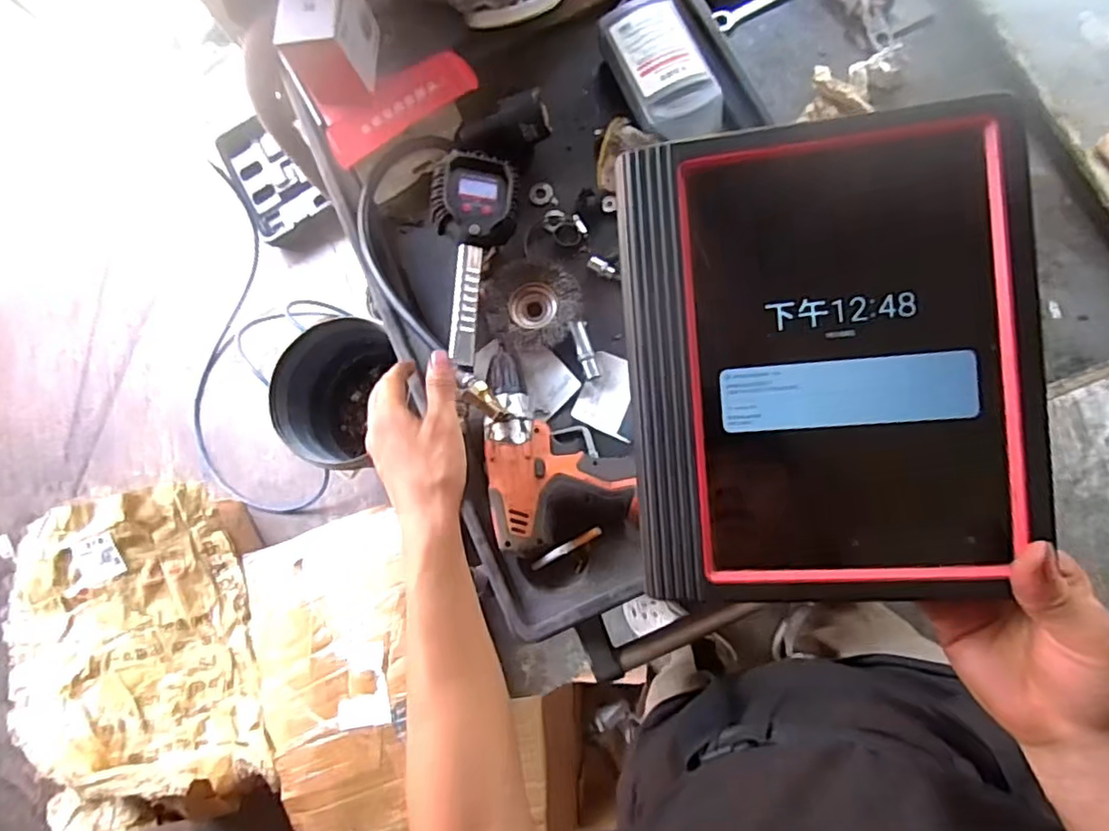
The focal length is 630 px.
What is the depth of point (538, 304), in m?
0.597
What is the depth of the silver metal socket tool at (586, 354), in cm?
60.4
